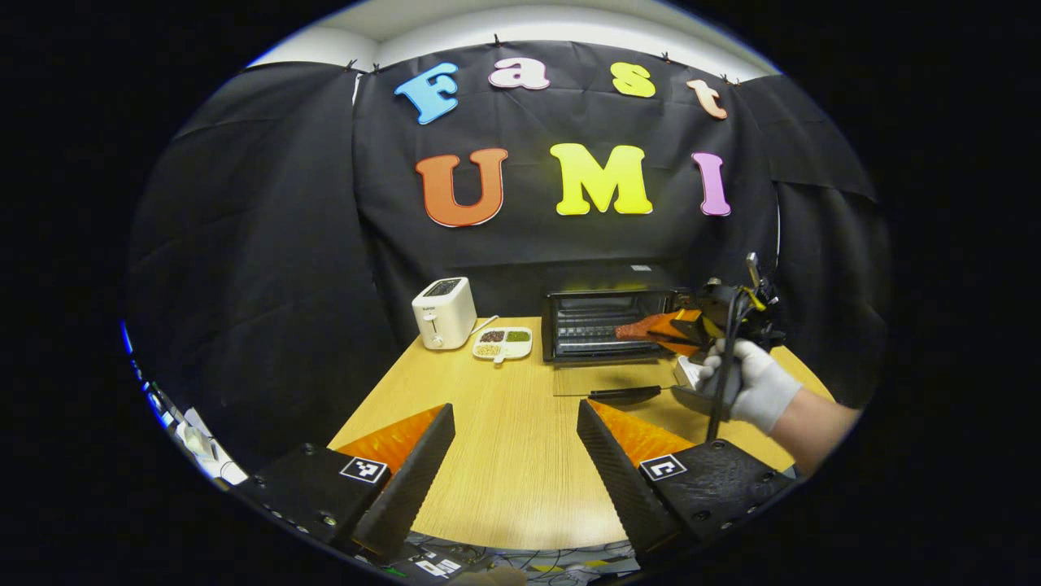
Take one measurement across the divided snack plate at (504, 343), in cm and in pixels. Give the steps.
Actual size: about 15.3 cm
Edge pixels: (473, 345), (531, 345)
Size in pixels = 531 - 473 = 58 px
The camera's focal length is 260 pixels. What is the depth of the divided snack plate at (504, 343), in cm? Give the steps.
Depth = focal length * actual size / size in pixels = 260 * 15.3 / 58 = 68.6 cm
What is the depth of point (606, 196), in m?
0.762
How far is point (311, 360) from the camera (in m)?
0.610
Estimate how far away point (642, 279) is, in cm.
56.1
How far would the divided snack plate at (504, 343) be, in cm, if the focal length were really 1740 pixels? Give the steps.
Depth = focal length * actual size / size in pixels = 1740 * 15.3 / 58 = 459.0 cm
